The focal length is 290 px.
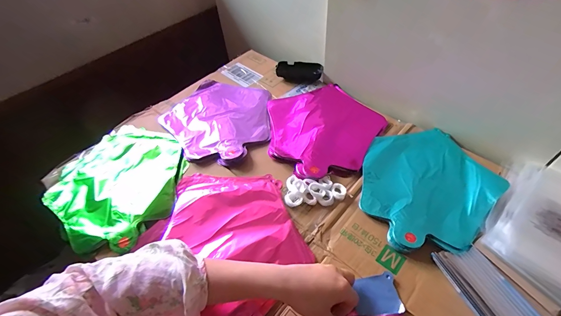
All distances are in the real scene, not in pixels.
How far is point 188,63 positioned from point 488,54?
2.628 ft

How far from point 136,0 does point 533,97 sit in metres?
1.072

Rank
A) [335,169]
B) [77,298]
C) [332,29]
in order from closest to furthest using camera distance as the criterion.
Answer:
[77,298], [335,169], [332,29]

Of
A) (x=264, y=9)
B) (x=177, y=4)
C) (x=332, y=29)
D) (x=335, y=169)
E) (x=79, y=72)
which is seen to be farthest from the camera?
(x=264, y=9)

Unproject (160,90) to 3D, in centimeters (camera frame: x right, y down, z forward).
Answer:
(-39.2, -22.1, 94.4)

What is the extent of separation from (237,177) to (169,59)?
1.705 feet

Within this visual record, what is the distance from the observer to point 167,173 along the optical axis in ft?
1.866

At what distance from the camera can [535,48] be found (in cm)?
48.4

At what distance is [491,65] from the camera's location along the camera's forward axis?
52.9 cm

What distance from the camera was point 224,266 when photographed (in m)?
0.326

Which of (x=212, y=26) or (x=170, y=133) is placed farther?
(x=212, y=26)

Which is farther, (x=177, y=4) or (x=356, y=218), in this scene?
(x=177, y=4)

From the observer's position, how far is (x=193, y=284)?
1.004 feet

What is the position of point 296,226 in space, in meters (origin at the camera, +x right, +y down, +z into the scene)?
(0.026, 0.110, 0.463)

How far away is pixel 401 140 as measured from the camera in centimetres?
57.0

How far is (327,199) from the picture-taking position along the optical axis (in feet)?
1.598

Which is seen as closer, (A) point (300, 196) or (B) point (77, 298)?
(B) point (77, 298)

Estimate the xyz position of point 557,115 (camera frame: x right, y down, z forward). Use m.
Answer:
(0.465, -0.072, 0.482)

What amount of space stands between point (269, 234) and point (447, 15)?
50.0 cm

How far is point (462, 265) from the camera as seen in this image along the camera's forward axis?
0.395 meters

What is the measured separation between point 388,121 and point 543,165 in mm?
269

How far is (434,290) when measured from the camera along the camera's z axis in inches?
15.62

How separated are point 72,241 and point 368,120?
0.587 m
